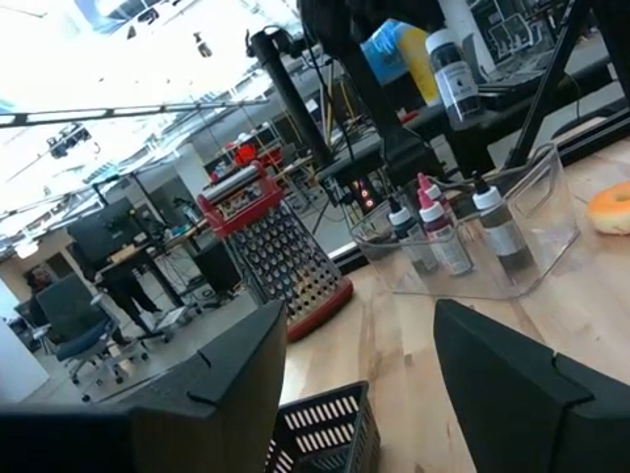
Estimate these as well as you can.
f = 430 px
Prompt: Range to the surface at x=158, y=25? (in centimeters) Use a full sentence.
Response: The distance from the camera to the surface at x=158, y=25 is 463.8 centimeters.

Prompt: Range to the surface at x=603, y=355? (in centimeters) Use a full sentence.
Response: The distance from the camera to the surface at x=603, y=355 is 31.1 centimeters.

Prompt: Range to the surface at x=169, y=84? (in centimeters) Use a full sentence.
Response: The distance from the camera to the surface at x=169, y=84 is 477.7 centimeters.

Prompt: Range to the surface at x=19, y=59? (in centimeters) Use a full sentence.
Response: The distance from the camera to the surface at x=19, y=59 is 384.7 centimeters.

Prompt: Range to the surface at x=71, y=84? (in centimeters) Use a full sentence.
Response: The distance from the camera to the surface at x=71, y=84 is 434.4 centimeters.

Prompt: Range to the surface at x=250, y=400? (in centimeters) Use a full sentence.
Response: The distance from the camera to the surface at x=250, y=400 is 7.1 centimeters.

